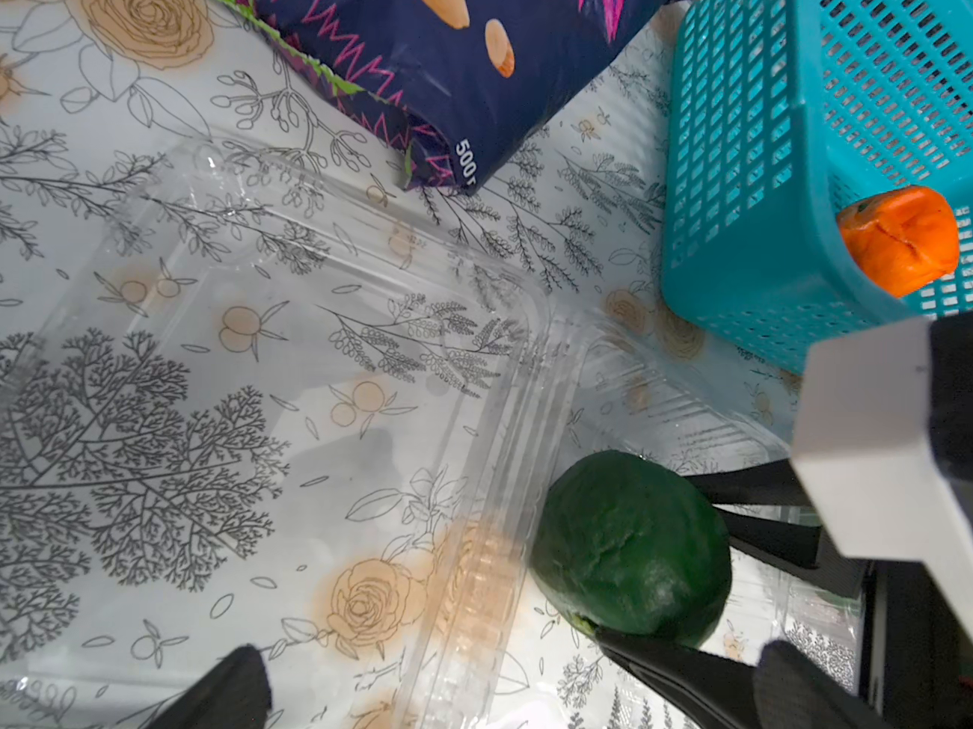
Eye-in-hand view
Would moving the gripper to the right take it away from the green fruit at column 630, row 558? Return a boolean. false
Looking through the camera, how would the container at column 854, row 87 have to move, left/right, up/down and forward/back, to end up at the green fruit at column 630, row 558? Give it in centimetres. left: 20.9 / down: 24.7 / back: 20.1
